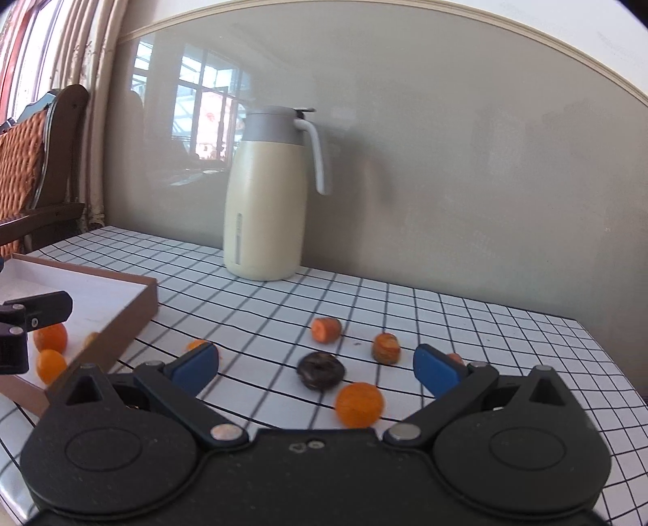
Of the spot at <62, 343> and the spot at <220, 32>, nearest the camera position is the spot at <62, 343>.
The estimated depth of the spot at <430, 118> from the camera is 45.4 centimetres.
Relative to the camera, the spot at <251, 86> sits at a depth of 51.1 centimetres.
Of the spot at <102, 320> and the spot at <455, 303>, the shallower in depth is the spot at <102, 320>.
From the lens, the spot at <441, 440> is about 5.2 centimetres away.
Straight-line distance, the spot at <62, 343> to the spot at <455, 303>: 56.3 centimetres.
